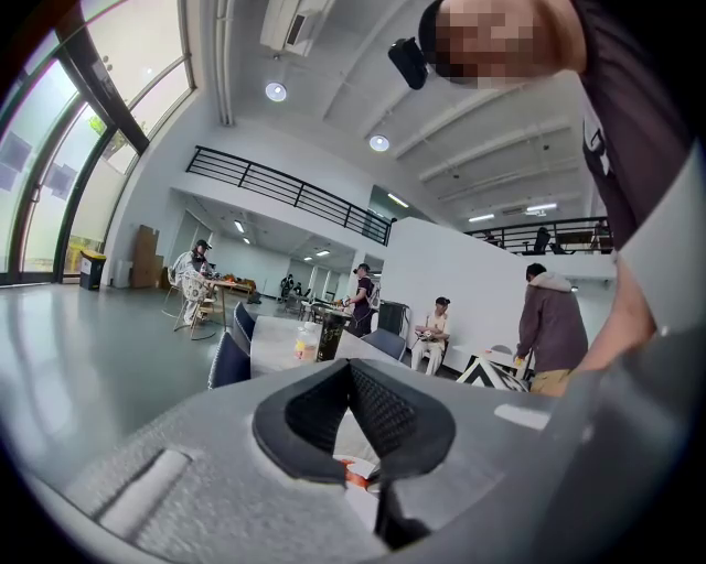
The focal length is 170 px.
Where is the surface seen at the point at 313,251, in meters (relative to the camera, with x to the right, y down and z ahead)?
(-1.310, -1.037, 5.812)

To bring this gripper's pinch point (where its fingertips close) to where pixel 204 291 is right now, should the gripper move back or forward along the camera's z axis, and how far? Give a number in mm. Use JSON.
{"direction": "forward", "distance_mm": 1469}

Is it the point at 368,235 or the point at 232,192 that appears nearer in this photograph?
the point at 232,192

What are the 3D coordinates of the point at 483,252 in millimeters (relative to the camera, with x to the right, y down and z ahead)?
(2366, -497, 2481)

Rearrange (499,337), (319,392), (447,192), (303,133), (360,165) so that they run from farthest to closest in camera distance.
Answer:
1. (447,192)
2. (360,165)
3. (303,133)
4. (499,337)
5. (319,392)

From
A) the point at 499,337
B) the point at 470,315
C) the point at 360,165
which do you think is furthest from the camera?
the point at 360,165

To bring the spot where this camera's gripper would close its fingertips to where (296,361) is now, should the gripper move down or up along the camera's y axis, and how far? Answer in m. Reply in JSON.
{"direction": "down", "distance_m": 0.234}

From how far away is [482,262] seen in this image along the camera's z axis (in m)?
2.467

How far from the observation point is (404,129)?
354.0 cm

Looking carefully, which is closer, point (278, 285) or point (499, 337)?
point (499, 337)

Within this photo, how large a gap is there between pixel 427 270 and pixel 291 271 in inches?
204.82

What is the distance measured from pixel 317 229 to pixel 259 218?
1529mm

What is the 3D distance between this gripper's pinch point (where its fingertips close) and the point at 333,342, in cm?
51.0

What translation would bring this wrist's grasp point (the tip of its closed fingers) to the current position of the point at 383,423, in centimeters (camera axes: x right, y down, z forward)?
(0.9, 2.0, -4.1)

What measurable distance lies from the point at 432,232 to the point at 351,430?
13.393 ft

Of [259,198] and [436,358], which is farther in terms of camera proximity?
[259,198]

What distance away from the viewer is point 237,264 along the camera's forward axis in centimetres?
579.3

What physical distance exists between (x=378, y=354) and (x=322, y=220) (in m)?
3.899

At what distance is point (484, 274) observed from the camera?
7.850 ft

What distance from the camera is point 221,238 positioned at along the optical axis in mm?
5397

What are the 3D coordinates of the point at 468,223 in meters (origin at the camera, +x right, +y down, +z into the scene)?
(5.218, -2.564, 6.276)

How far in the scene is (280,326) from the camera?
0.885 meters

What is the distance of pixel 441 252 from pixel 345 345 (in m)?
3.218

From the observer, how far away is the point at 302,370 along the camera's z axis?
0.089m

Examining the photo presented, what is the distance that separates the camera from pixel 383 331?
1.154 metres

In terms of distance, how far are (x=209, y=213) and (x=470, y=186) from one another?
8439 millimetres

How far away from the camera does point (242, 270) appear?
5.894m
